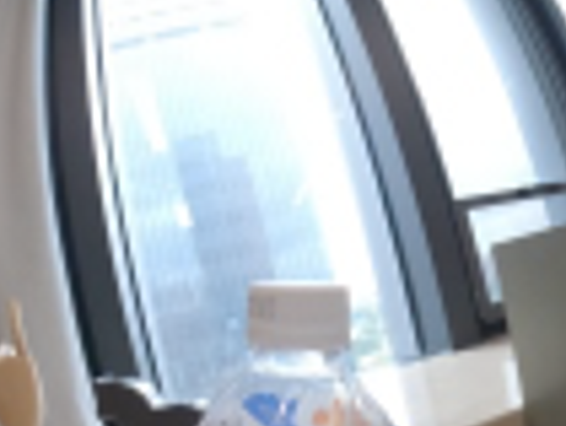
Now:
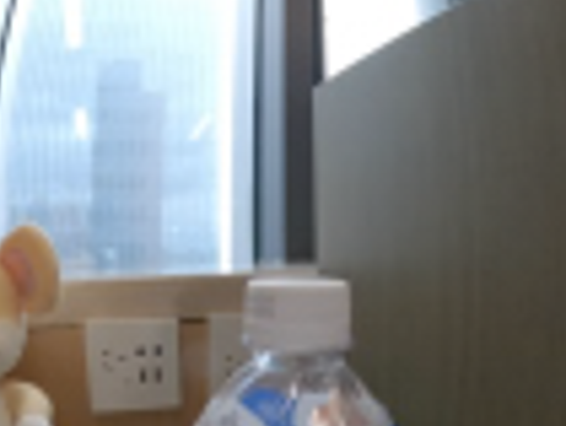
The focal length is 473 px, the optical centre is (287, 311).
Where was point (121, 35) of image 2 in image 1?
[232, 156]
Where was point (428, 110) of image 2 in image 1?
out of view
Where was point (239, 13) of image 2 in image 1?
[336, 104]
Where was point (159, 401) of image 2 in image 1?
out of view
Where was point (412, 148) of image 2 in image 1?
out of view
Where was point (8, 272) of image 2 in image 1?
out of view
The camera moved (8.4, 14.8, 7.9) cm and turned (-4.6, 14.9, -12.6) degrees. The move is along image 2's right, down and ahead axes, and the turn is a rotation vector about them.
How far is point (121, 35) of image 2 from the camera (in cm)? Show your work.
Same point in image 1: (232, 156)
Lens distortion: too large to triangulate
Estimated depth: about 94.6 cm
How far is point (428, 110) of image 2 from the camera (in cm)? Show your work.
Same point in image 1: out of view, so can't triangulate
Estimated depth: about 29.8 cm
